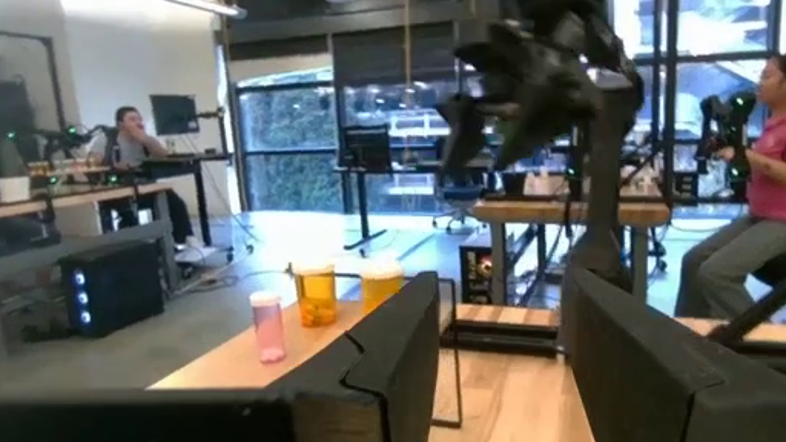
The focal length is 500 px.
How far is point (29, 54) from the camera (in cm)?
352.7
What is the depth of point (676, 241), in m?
3.53
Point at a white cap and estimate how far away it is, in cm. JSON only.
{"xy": [381, 269], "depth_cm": 50.0}
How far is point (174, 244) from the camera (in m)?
3.65
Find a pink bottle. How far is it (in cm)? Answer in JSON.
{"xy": [266, 301], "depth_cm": 44.2}
